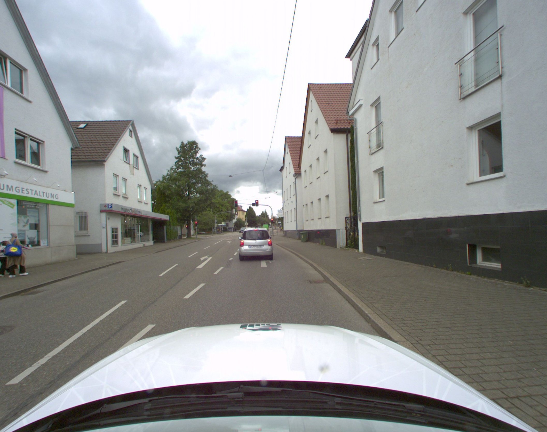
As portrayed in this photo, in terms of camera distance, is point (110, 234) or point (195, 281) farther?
point (110, 234)

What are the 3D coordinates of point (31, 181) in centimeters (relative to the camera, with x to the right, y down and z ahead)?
(-1148, -161, 1121)

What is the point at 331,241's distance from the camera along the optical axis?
54.7 feet

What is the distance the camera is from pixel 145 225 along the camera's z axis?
30.4 meters

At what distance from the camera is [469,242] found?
676 cm

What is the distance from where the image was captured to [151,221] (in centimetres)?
2629

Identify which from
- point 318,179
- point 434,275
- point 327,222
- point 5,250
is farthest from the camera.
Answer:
point 318,179

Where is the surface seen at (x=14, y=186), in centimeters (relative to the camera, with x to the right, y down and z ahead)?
(-1126, -127, 1020)

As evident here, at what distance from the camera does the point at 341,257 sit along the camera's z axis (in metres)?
11.3

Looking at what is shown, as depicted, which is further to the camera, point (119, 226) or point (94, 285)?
point (119, 226)

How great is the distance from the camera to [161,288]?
6.40m

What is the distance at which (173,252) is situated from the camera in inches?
739

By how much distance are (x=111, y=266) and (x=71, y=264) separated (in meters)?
1.98

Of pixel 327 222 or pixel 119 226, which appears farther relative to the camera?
pixel 119 226

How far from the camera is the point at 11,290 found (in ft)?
21.4

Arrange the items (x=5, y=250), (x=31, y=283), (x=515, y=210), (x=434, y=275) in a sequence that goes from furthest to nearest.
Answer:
(x=5, y=250) > (x=31, y=283) > (x=434, y=275) > (x=515, y=210)

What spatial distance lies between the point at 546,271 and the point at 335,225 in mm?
10862

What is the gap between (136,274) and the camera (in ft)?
29.5

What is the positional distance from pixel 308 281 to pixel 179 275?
14.3 ft

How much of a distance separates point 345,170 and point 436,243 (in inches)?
351

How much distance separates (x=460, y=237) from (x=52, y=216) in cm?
1728

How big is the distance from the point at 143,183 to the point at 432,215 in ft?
81.4

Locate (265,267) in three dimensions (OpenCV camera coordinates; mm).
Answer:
(-345, 2002, 9715)
